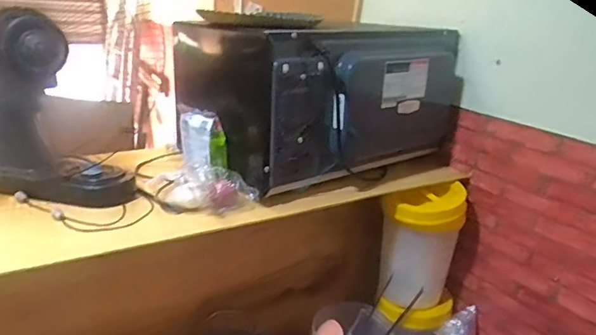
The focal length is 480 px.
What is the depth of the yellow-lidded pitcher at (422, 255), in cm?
96.7
